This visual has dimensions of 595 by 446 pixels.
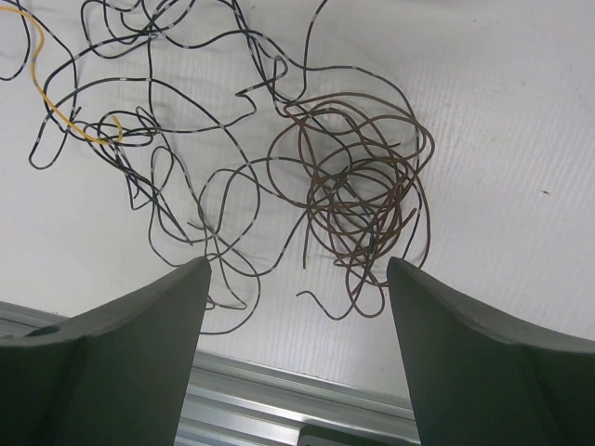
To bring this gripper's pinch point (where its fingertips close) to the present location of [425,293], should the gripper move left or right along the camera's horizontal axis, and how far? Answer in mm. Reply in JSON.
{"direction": "right", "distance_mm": 38}

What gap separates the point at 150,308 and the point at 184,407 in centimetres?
28.4

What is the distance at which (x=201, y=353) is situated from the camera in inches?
12.15

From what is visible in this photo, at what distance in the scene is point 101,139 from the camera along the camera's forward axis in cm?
25.9

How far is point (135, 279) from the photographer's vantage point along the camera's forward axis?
0.29 m

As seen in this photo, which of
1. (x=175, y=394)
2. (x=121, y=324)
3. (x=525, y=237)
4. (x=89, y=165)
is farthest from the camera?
(x=89, y=165)

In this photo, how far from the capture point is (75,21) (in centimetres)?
23.6

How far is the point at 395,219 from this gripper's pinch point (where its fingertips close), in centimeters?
11.6

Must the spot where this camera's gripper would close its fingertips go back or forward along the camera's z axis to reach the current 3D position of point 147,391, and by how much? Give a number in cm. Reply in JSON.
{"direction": "back", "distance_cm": 5.8}

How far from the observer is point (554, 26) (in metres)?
0.20

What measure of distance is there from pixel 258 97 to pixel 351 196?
0.290ft

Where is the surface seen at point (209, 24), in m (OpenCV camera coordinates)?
(-0.055, -0.127, 0.224)

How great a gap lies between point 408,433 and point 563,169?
0.23m

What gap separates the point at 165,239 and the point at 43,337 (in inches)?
8.43

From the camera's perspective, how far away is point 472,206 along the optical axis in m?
0.23

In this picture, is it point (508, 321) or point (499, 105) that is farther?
point (499, 105)

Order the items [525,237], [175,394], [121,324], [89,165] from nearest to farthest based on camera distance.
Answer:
[121,324], [175,394], [525,237], [89,165]

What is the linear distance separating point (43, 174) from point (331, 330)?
25.2cm

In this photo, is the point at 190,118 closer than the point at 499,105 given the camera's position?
No

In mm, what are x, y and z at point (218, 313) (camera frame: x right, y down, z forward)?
(-65, 69, 291)

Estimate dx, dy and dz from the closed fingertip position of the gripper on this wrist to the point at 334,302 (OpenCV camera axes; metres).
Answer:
(0.028, 0.038, 0.121)

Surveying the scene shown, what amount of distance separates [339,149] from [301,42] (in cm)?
6.8

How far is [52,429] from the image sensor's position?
0.06 metres

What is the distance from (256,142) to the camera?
242mm

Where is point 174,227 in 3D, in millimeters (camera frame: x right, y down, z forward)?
(-94, -1, 272)

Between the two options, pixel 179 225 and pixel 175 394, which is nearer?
pixel 175 394

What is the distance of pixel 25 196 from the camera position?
11.23 inches
